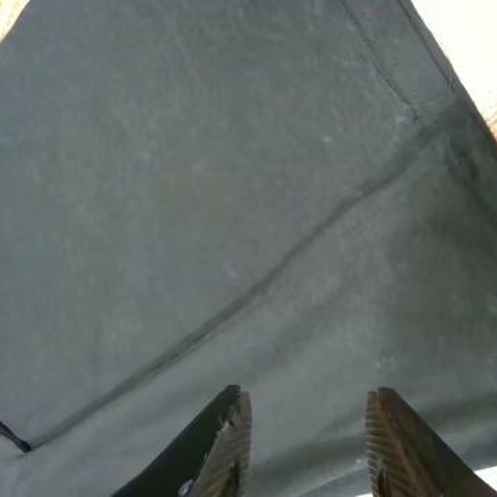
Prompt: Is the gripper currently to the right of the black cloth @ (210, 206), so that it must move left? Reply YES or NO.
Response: YES

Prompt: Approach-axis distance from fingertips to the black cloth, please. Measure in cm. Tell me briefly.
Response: 15 cm or so.

